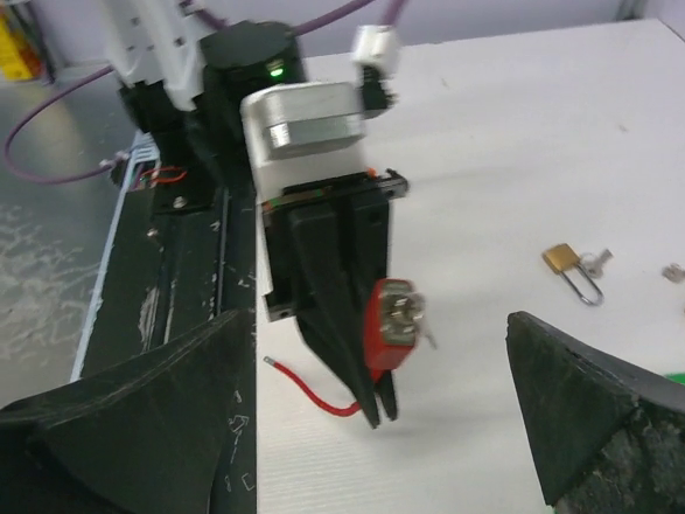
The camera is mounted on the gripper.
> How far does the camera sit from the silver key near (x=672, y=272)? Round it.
Approximately 47 centimeters.
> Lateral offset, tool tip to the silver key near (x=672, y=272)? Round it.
Roughly 30 centimeters right.
